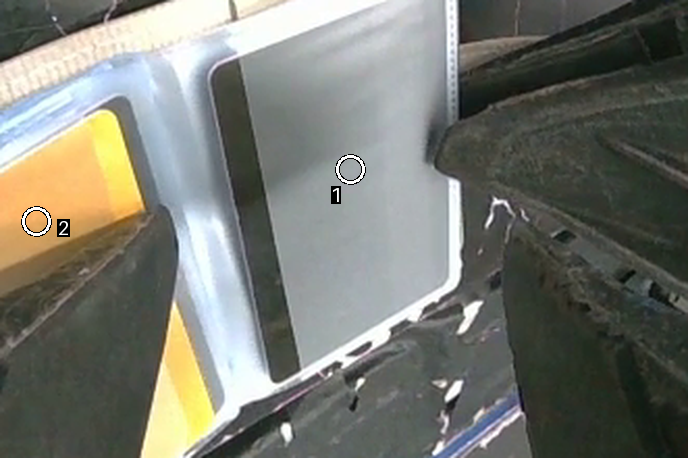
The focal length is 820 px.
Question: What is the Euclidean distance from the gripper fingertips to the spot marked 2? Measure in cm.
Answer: 5.1

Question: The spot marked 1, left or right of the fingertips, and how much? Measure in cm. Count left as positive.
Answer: -0.3

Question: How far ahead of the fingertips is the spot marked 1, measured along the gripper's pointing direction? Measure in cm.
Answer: 2.3

